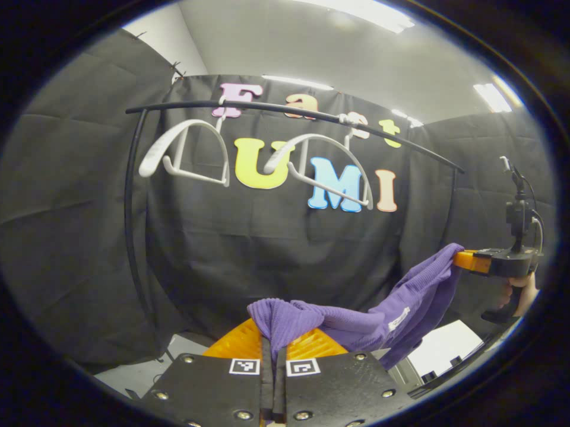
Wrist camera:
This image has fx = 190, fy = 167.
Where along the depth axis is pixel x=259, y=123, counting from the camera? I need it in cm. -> approximately 94.1 centimetres
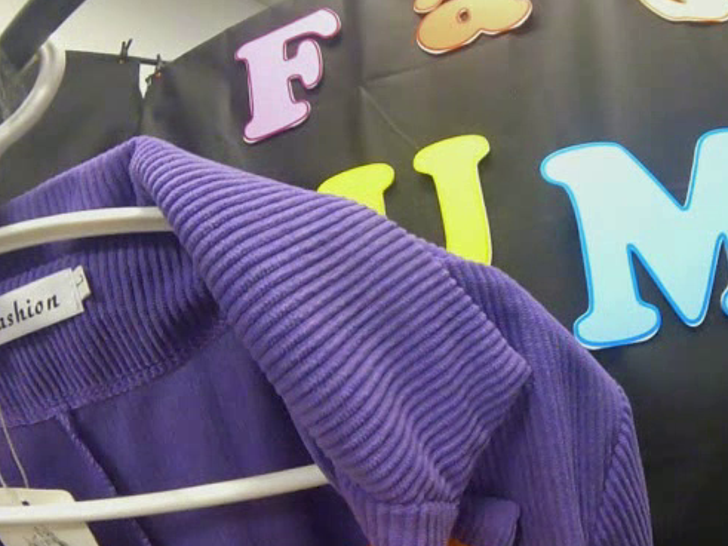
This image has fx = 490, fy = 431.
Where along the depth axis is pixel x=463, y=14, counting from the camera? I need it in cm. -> approximately 76.0 centimetres
